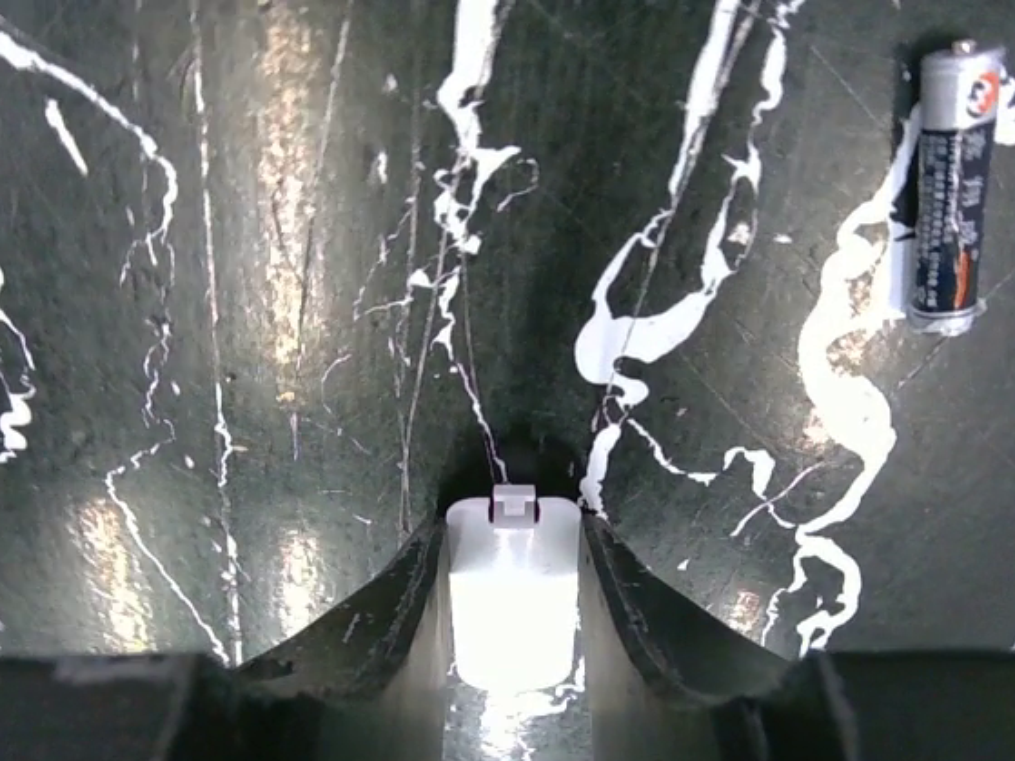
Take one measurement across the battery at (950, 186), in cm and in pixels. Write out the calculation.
Physical size ≈ 4.3 cm
Edge pixels: (938, 332), (964, 41)
Size in pixels = √((964 - 938)² + (332 - 41)²) = 292 px
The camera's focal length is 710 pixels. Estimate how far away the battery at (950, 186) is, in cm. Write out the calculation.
Distance = focal length · physical size / size in pixels = 710 · 4.3 / 292 = 10.5 cm
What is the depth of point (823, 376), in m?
0.13
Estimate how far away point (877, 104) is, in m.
0.11
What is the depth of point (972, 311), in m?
0.12
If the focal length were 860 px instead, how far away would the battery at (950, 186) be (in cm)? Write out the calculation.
Distance = focal length · physical size / size in pixels = 860 · 4.3 / 292 = 12.7 cm
